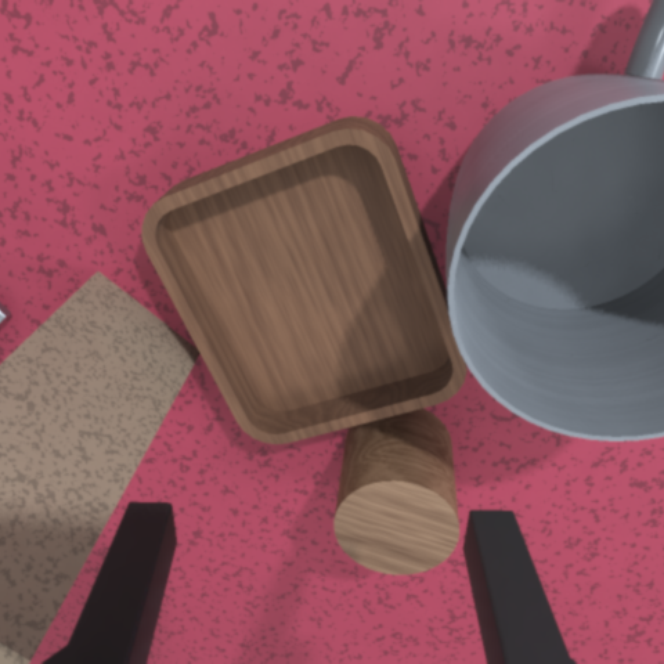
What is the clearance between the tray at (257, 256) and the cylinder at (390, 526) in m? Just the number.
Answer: 0.006
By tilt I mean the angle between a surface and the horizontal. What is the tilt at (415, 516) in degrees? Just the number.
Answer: 0
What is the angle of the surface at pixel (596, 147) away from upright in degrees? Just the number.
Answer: 90
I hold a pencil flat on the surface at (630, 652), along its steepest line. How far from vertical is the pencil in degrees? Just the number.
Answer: 90
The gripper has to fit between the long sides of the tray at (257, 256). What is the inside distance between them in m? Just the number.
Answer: 0.079
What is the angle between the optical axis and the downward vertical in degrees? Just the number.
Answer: 28
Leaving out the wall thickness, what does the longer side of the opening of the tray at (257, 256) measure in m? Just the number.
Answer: 0.093
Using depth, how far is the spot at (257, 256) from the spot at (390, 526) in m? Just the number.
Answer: 0.105
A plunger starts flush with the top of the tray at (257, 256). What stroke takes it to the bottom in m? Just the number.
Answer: 0.015
